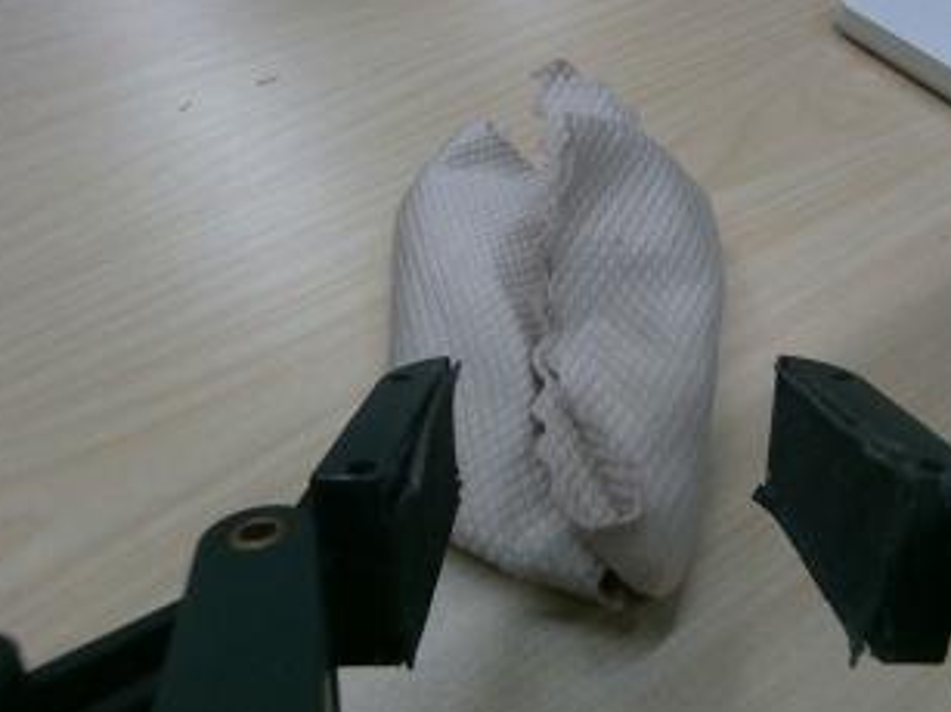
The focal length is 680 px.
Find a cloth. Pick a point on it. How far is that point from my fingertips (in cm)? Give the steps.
Where the fingertips would meet: at (617, 404), depth ≈ 11.4 cm
Cloth: at (587, 360), depth ≈ 14.4 cm
Forward = object depth − fingertip depth = 14.4 − 11.4 = 3.0 cm
Right of the fingertips ≈ -0.4 cm
Down from the fingertips ≈ -0.7 cm
Straight-line distance = √(forward² + right² + down²) = √(3.0² + (-0.4)² + (-0.7)²) = 3.1 cm
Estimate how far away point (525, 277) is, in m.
0.168
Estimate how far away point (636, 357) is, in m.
0.146
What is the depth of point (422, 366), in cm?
9.8
